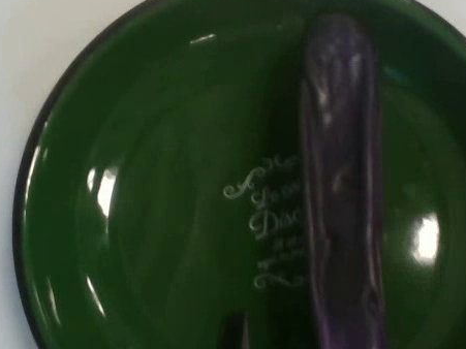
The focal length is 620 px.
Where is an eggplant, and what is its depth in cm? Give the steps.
Position in the image: (344, 217)
Edges: (307, 223), (381, 219)
Size in the image = sqrt((381 - 307)^2 + (223 - 219)^2) = 74 px
Real size ≈ 2.9 cm
Distance from the camera = focal length * real size / size in the image = 620 * 2.9 / 74 = 24.3 cm
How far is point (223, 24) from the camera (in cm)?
28.8
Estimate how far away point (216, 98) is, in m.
0.292
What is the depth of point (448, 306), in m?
0.275
